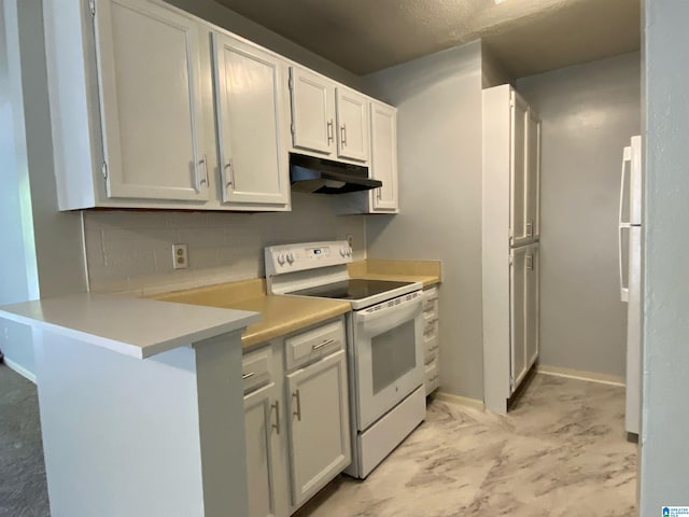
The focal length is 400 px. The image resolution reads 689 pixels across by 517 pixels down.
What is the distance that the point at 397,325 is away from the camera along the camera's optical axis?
2230 mm

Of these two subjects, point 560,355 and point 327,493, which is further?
point 560,355

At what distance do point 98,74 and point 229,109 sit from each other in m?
0.52

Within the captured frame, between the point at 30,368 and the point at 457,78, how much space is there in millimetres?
4161

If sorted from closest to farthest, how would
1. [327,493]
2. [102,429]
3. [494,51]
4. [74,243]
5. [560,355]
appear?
[102,429], [74,243], [327,493], [494,51], [560,355]

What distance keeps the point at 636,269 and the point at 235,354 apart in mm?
2139

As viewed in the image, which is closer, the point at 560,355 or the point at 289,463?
the point at 289,463

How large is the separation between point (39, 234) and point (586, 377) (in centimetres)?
368

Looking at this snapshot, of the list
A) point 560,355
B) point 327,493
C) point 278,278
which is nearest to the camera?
point 327,493

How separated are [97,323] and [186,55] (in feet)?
3.66

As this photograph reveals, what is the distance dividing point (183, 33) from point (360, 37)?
1230 mm

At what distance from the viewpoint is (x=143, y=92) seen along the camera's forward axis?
4.70 feet

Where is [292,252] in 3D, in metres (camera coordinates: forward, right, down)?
(2.36, -0.31, -0.04)

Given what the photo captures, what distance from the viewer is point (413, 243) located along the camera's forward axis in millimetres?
2947

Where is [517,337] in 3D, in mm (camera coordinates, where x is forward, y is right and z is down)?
(2756, 1200, 550)

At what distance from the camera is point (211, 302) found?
196 cm

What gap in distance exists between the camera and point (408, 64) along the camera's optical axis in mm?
2838

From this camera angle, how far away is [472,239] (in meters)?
2.68

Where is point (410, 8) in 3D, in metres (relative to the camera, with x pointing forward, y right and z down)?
(2.12, 0.35, -1.34)

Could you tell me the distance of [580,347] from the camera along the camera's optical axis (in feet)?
10.6

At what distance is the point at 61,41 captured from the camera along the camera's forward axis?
4.50 ft

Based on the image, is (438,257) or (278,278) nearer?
(278,278)

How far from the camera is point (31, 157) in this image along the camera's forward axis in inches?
55.7
